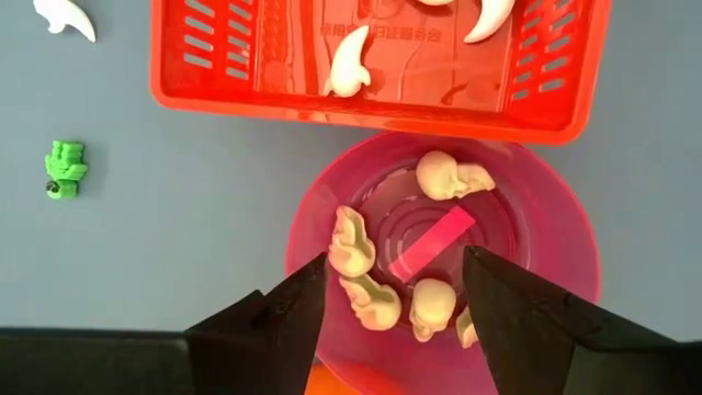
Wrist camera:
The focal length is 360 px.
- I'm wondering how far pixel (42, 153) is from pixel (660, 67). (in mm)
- Just about 328 mm.
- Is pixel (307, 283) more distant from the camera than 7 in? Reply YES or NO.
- NO
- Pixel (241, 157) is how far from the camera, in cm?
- Close to 19.0 cm.
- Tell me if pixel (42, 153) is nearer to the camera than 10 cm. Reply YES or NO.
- NO
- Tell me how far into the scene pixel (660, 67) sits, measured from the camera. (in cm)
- It's about 14.9 cm away.
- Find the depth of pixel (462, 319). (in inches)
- Estimated at 6.7 in.
